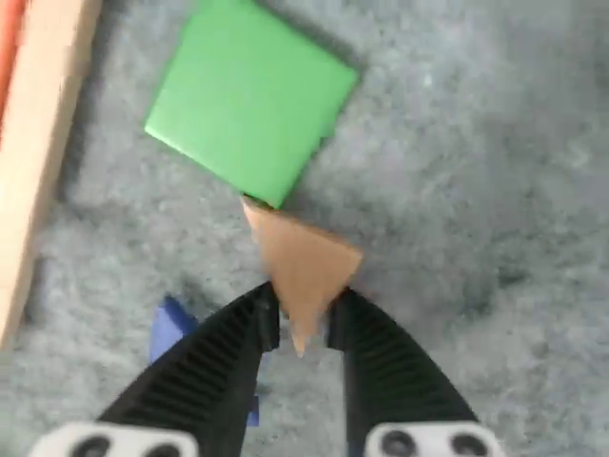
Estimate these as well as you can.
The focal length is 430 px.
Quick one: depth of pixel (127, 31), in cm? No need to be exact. 10 centimetres, roughly.
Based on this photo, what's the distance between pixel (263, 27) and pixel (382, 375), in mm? Approximately 74 millimetres.
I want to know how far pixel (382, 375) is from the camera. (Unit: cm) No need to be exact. It's 9 centimetres away.
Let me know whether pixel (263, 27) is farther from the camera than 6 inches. No
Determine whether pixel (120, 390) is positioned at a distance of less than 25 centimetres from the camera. Yes
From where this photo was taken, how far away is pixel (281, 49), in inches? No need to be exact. Estimated at 3 inches.
